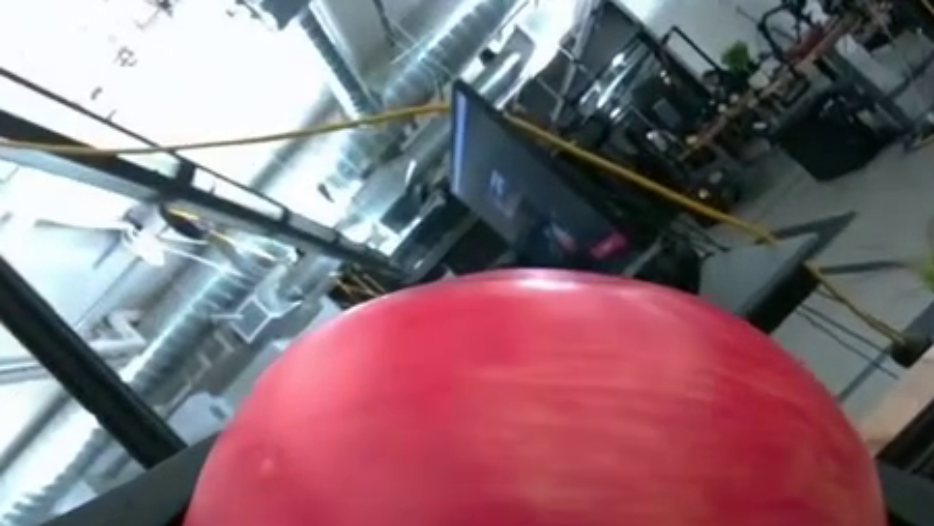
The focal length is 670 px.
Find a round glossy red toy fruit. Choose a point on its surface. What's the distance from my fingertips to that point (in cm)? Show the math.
Where the fingertips would meet: pixel (511, 425), depth ≈ 10.9 cm
Round glossy red toy fruit: pixel (537, 485), depth ≈ 5.6 cm
Forward = object depth - fingertip depth = 5.6 - 10.9 = -5.3 cm
Right of the fingertips ≈ -0.3 cm
Down from the fingertips ≈ -0.4 cm
Distance = sqrt(forward^2 + right^2 + down^2) = sqrt((-5.3)^2 + (-0.3)^2 + (-0.4)^2) = 5.3 cm
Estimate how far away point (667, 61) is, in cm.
561.3
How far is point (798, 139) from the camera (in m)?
4.996
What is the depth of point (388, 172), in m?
5.539
